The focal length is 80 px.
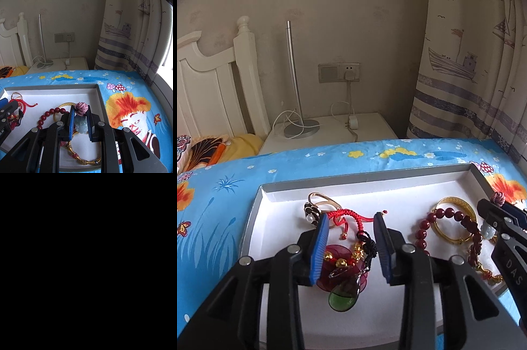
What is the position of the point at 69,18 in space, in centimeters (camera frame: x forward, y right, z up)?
(50.2, -12.7, 56.7)

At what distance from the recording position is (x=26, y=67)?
0.622 m

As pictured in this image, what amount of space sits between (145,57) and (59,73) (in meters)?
0.329

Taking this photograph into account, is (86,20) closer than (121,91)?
No

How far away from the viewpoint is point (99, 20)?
531 mm

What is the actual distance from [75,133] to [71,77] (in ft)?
0.568

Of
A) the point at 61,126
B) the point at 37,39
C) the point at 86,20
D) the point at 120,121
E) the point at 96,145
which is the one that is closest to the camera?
the point at 61,126

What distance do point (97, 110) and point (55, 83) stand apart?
141 millimetres

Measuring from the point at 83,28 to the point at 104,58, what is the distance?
0.372 metres

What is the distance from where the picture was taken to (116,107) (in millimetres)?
178

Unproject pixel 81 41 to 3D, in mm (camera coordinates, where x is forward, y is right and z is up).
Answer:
(651, -39, 402)

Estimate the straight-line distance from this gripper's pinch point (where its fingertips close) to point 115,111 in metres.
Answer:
0.087

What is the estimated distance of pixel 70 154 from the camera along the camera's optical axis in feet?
0.323

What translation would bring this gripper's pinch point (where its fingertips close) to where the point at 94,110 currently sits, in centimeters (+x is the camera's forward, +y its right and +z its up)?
(4.0, 2.7, -1.2)

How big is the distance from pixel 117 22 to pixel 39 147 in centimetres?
52.4

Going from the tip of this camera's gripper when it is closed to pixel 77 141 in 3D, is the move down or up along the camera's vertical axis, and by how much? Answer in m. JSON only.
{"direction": "down", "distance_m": 0.056}

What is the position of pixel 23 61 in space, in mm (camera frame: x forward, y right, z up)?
(641, -647, 272)

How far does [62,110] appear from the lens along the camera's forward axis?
14.7cm

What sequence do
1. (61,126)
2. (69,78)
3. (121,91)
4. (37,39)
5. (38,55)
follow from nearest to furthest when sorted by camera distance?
(61,126)
(121,91)
(69,78)
(37,39)
(38,55)

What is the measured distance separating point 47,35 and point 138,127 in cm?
82.6

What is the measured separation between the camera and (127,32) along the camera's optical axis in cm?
34.0

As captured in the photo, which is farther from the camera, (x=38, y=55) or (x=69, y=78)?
(x=38, y=55)

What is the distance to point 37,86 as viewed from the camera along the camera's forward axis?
17.7cm

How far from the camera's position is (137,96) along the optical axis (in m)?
0.210

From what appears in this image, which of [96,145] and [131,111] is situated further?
[131,111]

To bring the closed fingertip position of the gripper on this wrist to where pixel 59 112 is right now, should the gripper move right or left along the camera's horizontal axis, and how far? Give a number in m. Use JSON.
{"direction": "left", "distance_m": 0.045}

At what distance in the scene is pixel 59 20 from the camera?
0.497 m
